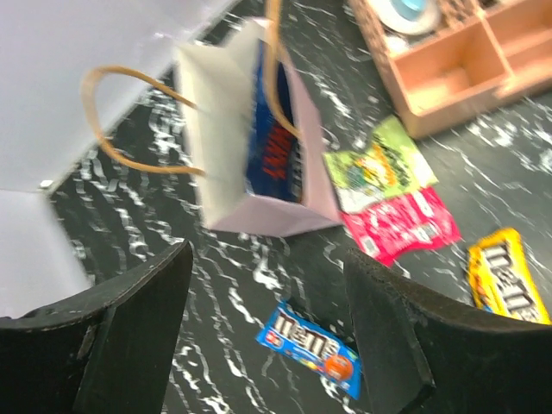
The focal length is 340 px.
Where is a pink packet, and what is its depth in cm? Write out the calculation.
Pixel: (415, 220)
Edge pixels: (356, 243), (447, 210)
Apparent size = √((447 - 356)² + (243 - 210)²) = 97 px
True size ≈ 10.4 cm
Depth = focal length · true size / apparent size = 340 · 10.4 / 97 = 36.5 cm
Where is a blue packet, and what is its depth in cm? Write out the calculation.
Pixel: (294, 336)
Edge pixels: (269, 321), (360, 381)
Apparent size = √((360 - 269)² + (381 - 321)²) = 109 px
True size ≈ 12.2 cm
Depth = focal length · true size / apparent size = 340 · 12.2 / 109 = 38.1 cm
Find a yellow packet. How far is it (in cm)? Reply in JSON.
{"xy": [504, 291], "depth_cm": 32.8}
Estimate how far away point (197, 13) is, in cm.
49.9
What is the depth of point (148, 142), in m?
0.527
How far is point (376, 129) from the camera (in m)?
0.400
